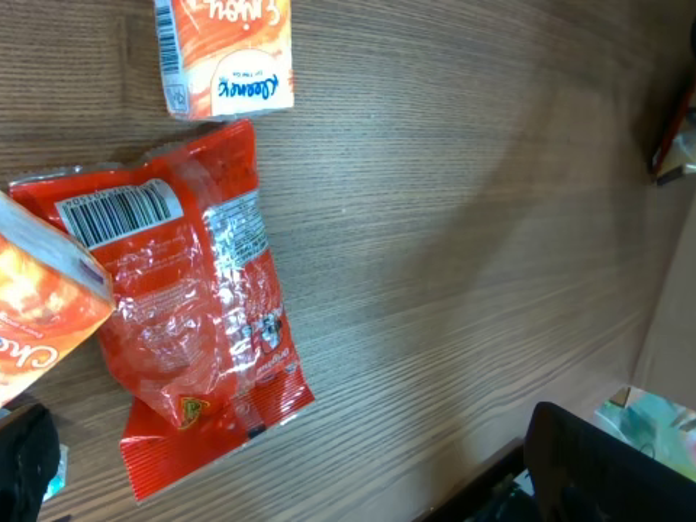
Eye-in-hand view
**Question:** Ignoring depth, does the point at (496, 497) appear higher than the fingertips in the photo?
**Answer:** No.

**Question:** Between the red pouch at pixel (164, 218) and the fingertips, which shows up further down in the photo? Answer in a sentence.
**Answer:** The fingertips are further down in the photo.

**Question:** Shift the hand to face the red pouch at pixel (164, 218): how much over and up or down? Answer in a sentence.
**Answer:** 5.1 cm to the left and 0.5 cm up should do it.

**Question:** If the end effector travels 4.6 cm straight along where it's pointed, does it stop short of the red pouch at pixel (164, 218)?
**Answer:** Yes.

